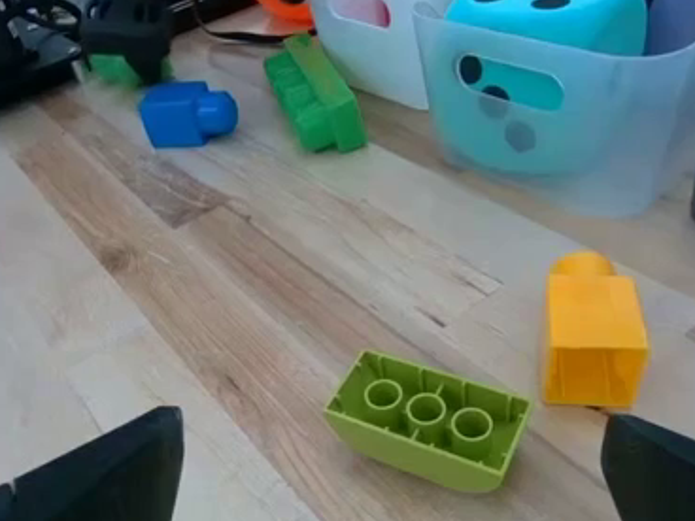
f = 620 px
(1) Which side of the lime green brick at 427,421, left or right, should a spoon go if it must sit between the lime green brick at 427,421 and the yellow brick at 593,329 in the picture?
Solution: right
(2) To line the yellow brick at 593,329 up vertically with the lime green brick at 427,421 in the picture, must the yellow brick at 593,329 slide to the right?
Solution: no
